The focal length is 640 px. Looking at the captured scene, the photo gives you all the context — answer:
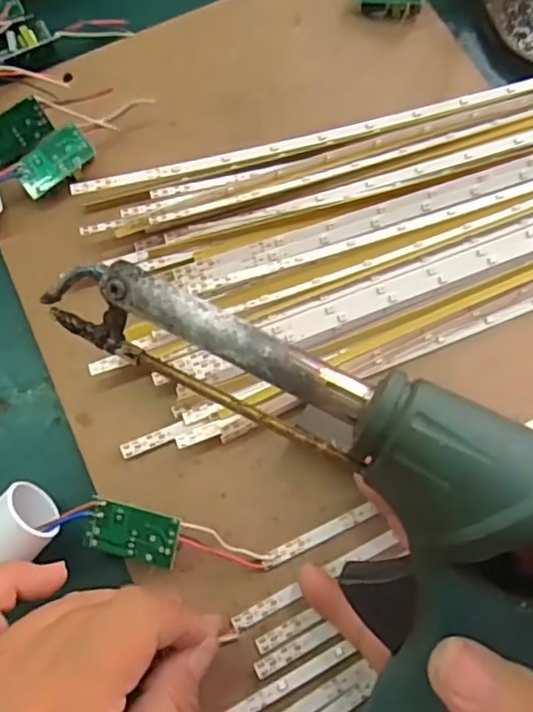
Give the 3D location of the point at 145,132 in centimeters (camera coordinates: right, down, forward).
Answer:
(-6.2, -11.5, 32.7)

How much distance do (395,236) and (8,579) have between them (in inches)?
8.42

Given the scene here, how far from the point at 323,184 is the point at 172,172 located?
0.246 ft

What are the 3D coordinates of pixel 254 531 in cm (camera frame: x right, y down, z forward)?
(-0.5, 7.4, 27.0)

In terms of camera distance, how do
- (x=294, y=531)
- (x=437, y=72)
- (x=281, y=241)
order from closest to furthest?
(x=294, y=531) → (x=281, y=241) → (x=437, y=72)

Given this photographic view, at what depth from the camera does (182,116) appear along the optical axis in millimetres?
331

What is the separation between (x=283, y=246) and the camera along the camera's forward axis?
11.67 inches

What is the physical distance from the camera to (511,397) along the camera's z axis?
28.8cm

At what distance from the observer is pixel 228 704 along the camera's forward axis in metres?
0.249

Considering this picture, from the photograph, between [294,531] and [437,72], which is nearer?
[294,531]

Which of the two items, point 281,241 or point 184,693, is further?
point 281,241

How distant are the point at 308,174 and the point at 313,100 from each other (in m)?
0.053

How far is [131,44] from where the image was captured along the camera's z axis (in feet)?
1.140

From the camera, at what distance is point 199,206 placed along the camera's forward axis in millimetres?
300

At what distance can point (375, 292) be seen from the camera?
289mm

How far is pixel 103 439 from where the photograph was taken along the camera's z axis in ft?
0.917

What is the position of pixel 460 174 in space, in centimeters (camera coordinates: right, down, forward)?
(9.4, -8.7, 30.8)

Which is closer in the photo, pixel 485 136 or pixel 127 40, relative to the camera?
pixel 485 136

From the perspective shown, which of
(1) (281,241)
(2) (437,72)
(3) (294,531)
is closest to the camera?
(3) (294,531)

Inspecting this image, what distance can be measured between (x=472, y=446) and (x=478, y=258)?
15.9 cm

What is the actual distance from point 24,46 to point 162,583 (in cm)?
27.9

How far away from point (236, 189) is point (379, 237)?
2.80 inches

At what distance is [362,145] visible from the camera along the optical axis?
309 millimetres
